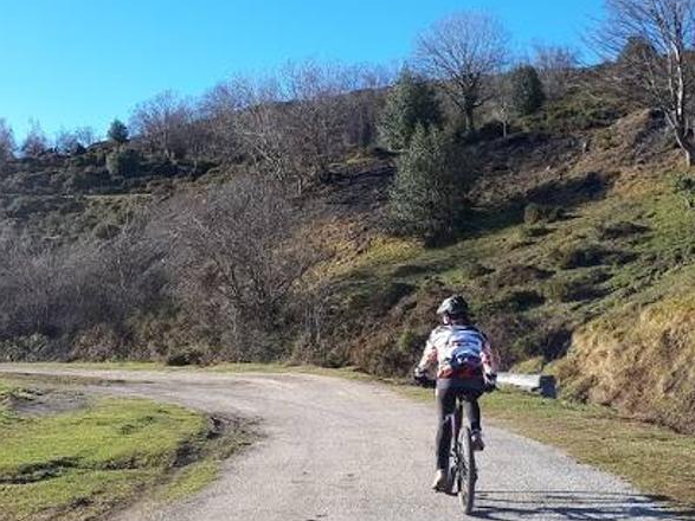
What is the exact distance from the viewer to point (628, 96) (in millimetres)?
61748

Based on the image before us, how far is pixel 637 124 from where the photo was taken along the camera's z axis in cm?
5946

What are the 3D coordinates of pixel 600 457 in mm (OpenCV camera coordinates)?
(3231, 2553, 12580)

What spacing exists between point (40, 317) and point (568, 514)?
4875cm

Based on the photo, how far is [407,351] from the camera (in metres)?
36.3

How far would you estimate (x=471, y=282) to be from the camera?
43.4 m

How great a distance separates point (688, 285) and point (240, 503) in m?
23.2

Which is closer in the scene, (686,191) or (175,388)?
(175,388)

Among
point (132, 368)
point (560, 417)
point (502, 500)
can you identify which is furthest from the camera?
point (132, 368)

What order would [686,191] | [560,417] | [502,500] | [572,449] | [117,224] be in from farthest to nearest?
[117,224] → [686,191] → [560,417] → [572,449] → [502,500]

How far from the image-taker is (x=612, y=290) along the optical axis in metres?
35.7

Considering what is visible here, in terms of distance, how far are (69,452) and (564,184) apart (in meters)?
47.6

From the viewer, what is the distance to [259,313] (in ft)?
143

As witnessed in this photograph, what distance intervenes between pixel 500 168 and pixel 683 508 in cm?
5491

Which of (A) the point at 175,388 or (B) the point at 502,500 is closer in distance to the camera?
(B) the point at 502,500

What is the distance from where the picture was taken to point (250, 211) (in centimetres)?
4337

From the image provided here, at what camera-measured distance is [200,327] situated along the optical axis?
46.0 m

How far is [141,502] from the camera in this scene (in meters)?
9.53

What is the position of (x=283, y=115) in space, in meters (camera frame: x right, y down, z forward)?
(-5.11, -11.32, 74.88)

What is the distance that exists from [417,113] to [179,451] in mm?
57324

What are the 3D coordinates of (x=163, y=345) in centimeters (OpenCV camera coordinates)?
(-930, 429, 4720)

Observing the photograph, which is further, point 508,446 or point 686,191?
point 686,191

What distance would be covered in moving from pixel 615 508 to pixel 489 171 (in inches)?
2153
